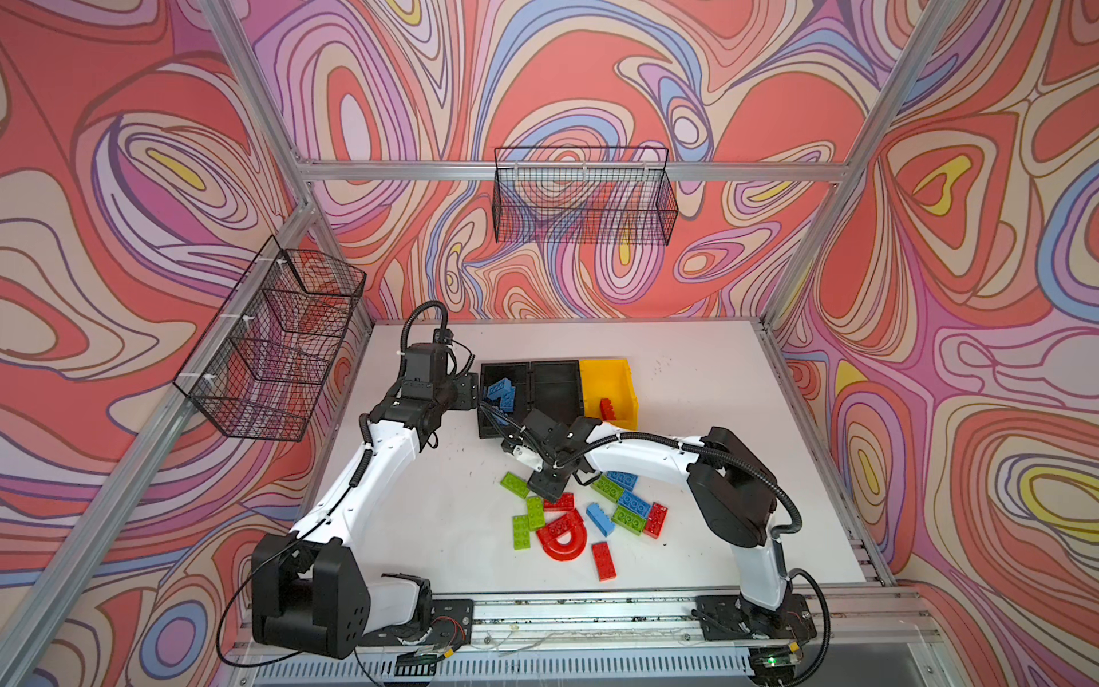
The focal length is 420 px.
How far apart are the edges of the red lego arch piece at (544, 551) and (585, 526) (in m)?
0.093
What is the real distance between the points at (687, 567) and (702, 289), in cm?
74.8
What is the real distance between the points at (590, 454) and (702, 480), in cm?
17.7
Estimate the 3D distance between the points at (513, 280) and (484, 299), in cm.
11.1
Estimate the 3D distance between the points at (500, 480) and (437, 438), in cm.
27.7
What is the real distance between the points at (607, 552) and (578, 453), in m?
0.298
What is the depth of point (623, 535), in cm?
84.8
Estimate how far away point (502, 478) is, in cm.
91.4
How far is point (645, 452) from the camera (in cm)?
57.1
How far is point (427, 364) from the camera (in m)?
0.627
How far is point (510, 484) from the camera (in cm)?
91.1
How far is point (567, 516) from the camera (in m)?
0.861
